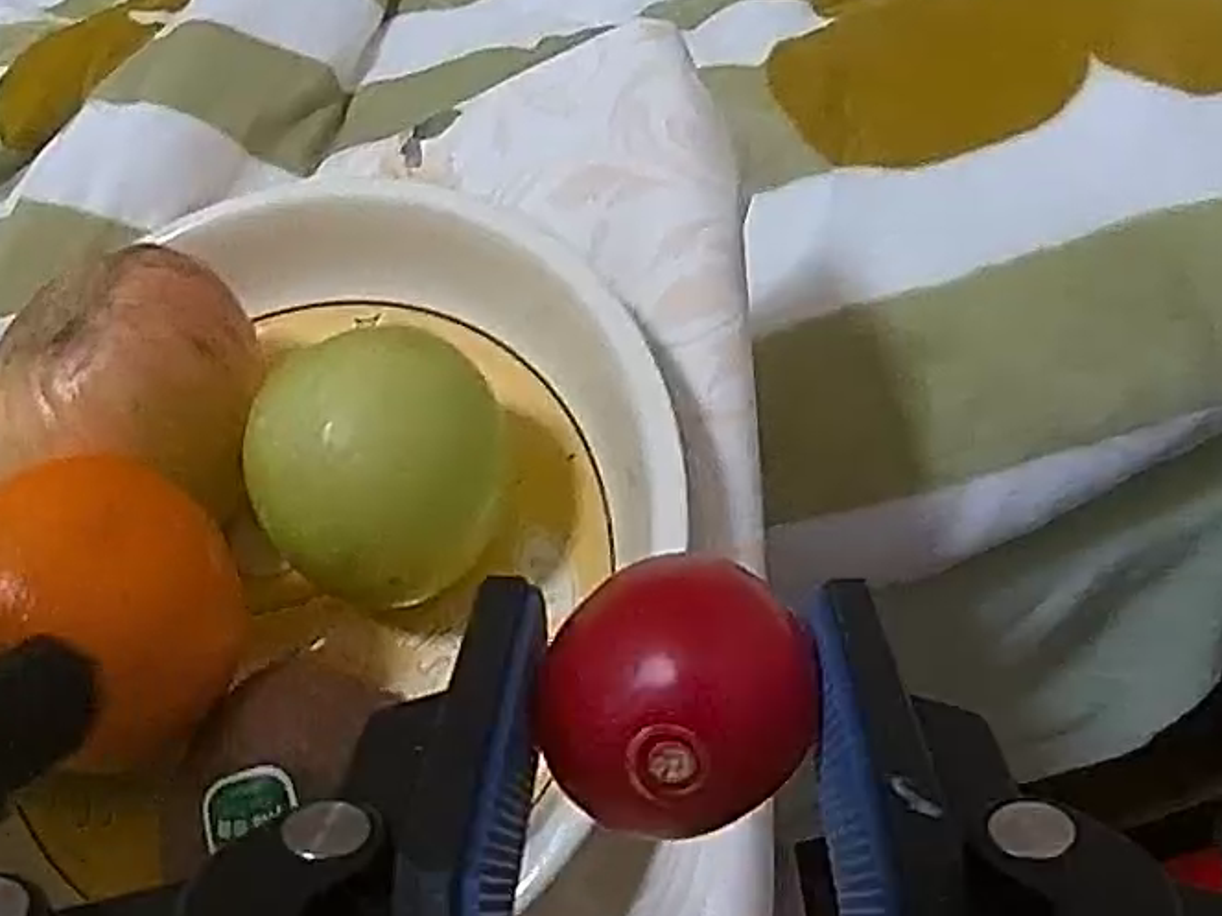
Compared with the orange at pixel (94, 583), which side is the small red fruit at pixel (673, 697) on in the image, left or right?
Right

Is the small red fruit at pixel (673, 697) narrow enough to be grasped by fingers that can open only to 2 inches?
Yes

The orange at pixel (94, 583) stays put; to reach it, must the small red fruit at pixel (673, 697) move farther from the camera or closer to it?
Farther

